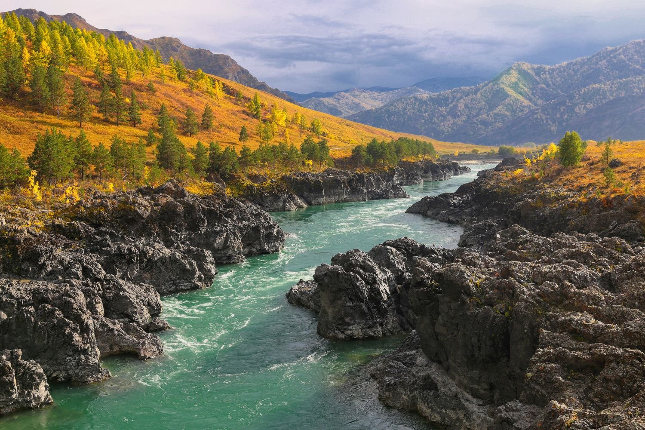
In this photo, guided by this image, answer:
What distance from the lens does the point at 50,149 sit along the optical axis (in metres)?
73.7

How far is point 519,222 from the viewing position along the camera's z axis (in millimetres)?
67875

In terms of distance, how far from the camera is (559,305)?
24.7 meters

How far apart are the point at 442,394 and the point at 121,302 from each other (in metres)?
27.2

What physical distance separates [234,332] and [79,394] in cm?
1326

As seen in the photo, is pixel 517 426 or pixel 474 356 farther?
pixel 474 356

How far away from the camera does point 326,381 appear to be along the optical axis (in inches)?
1240

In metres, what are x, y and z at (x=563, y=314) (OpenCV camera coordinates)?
(12.33, 5.06, 23.58)

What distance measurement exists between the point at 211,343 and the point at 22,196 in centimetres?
4163

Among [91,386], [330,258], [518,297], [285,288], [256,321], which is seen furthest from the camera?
[330,258]

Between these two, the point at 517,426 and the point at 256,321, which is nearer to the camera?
the point at 517,426

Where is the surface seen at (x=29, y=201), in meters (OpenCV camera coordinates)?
(-37.91, -1.70, 59.75)

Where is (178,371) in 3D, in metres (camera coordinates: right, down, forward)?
(-10.38, 11.27, 33.22)

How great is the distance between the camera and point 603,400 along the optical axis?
58.7 ft

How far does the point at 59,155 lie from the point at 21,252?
36.3 meters

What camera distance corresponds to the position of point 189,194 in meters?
72.7

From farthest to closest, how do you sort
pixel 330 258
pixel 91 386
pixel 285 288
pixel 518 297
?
pixel 330 258 → pixel 285 288 → pixel 91 386 → pixel 518 297

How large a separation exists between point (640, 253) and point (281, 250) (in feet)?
158

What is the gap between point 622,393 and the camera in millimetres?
17719

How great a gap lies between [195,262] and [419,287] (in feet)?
102

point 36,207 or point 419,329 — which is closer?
point 419,329

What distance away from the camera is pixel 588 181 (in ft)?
248

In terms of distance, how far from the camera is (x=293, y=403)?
2894cm
